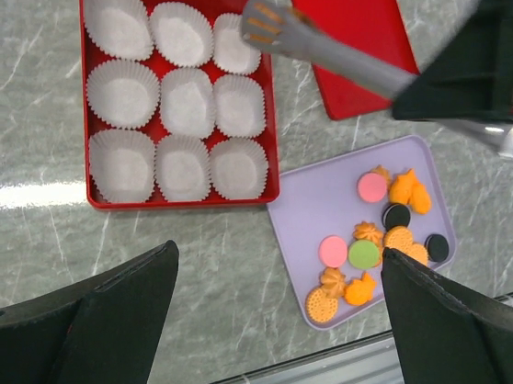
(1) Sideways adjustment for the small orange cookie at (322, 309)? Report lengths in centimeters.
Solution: 4.4 centimeters to the right.
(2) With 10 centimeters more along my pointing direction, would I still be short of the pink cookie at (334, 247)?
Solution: yes
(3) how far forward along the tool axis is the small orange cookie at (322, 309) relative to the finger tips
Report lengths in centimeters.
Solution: Something like 12.5 centimeters.
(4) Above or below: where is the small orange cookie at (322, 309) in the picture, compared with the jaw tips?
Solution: In the picture, the small orange cookie at (322, 309) is below the jaw tips.
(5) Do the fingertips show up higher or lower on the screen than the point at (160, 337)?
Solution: In the image, the fingertips appear higher than the point at (160, 337).
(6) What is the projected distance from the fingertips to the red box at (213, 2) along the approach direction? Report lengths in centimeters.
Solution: The red box at (213, 2): 38.2 centimeters.
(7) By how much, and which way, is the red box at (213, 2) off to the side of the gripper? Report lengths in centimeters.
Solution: From here, 9.4 centimeters to the left.
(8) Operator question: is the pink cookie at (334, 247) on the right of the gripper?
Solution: yes
